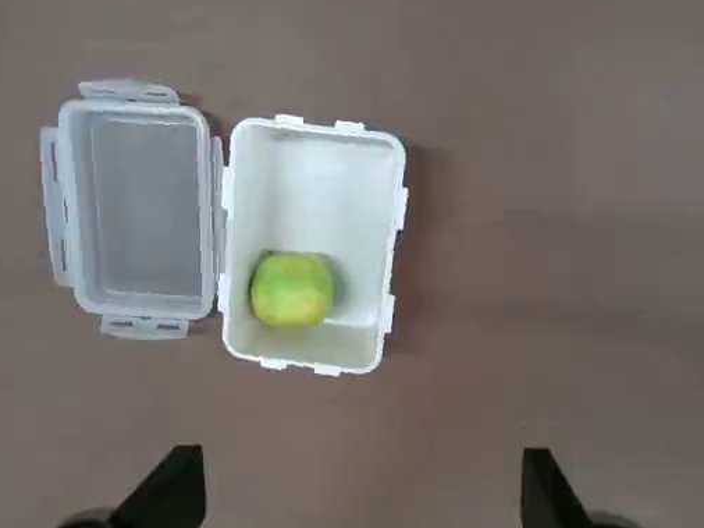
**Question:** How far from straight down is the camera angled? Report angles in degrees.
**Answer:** 14

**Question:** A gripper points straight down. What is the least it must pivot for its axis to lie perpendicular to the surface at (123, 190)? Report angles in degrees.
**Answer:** 2

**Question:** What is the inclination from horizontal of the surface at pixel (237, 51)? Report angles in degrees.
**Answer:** 0

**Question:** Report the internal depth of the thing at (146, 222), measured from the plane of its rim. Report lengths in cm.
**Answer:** 9.7

